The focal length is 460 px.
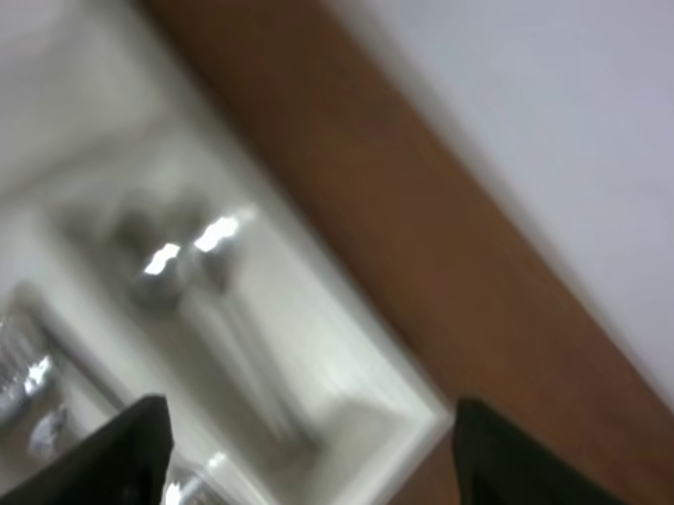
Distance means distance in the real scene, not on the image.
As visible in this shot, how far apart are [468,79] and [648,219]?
0.180m

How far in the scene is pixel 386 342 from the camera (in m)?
0.368

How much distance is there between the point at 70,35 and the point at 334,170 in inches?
8.47

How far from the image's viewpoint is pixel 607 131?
13.63 inches

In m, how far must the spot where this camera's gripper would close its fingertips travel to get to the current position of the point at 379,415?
0.223

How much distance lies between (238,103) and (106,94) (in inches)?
4.07

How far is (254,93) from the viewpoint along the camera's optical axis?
0.381m

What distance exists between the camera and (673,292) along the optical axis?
1.285 ft

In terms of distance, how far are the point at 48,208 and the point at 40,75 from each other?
0.104 m

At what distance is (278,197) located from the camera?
36.4cm

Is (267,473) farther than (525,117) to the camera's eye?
No

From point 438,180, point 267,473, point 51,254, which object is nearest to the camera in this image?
point 51,254

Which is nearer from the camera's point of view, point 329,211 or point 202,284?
point 202,284

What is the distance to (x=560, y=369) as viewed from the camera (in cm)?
43.1

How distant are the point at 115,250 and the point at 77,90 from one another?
13.0 centimetres

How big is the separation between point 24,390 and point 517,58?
0.411 meters

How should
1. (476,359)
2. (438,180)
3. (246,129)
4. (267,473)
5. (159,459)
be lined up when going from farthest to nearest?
(438,180) > (476,359) > (246,129) > (267,473) > (159,459)

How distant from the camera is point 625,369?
1.522 feet

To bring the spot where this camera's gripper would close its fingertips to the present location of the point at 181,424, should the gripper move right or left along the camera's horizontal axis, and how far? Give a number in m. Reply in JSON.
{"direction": "left", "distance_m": 0.094}

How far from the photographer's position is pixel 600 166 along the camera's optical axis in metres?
0.367

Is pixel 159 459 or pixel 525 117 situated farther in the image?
pixel 525 117

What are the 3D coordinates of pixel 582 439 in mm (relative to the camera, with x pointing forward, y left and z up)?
(419, -218, -167)

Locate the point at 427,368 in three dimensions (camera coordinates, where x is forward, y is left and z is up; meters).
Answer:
(0.376, -0.073, -0.094)

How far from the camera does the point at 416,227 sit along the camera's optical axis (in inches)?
16.13

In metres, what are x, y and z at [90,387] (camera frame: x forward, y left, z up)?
(0.274, 0.154, -0.085)

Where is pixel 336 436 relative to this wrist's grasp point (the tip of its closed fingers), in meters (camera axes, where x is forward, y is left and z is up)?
(0.216, -0.006, -0.091)

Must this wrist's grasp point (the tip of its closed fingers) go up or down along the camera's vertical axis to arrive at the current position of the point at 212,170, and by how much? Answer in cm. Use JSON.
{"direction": "up", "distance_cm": 8.8}
